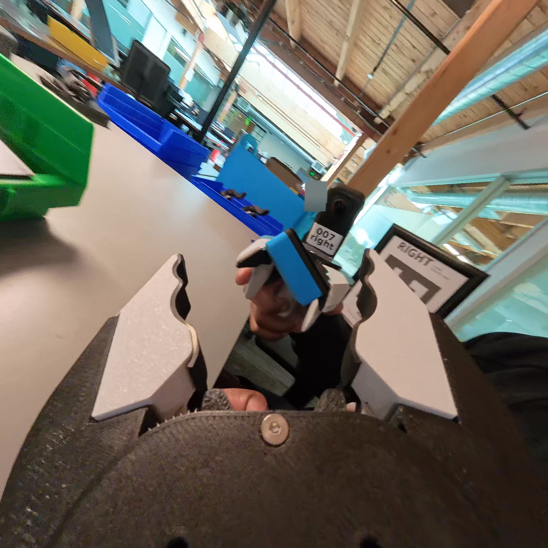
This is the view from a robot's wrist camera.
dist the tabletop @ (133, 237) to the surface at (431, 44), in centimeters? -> About 464.6 cm.
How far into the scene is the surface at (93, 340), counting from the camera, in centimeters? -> About 7.6 cm.
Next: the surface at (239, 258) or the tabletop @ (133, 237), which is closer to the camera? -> The surface at (239, 258).
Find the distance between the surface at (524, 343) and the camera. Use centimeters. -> About 30.9 cm.
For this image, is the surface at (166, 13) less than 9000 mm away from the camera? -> Yes.
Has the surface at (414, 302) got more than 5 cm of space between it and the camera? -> Yes.
